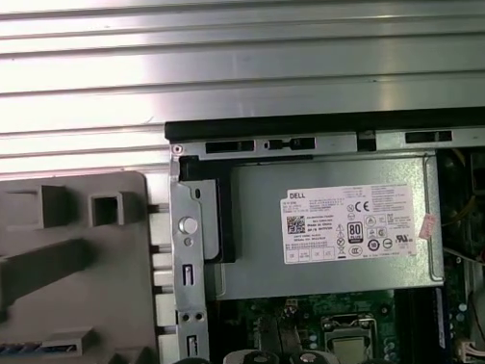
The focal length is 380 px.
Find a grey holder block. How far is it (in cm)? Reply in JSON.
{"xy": [54, 207], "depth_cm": 34.7}
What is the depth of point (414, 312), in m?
0.357
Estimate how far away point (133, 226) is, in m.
0.369
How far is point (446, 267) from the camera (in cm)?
36.0
